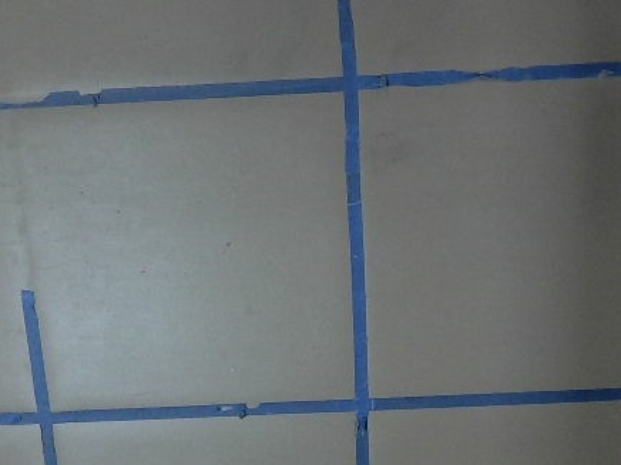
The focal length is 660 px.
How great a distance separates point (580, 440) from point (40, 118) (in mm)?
468

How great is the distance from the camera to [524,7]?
456mm

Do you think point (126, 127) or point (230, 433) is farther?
point (230, 433)

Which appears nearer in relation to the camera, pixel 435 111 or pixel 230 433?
pixel 435 111

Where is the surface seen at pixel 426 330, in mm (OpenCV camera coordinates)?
(87, 74, 492)

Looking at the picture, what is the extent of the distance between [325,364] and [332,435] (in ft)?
0.191

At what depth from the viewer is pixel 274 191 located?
481 mm

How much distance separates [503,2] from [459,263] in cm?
18.4

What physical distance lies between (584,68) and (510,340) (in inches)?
7.95

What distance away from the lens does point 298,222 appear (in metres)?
0.484

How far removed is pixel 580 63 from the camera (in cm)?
46.0

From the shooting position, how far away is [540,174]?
47.2 cm

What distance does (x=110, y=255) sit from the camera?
0.493 metres

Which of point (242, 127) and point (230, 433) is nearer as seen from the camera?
point (242, 127)

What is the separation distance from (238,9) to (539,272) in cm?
28.5

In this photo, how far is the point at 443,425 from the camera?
502 mm

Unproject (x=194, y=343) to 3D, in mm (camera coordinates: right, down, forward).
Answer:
(-87, 84, 500)

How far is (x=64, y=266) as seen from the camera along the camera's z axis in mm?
496

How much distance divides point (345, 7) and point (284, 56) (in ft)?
0.174

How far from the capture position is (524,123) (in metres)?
0.467

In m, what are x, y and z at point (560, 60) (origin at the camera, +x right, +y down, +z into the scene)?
(0.174, -0.120, 0.460)
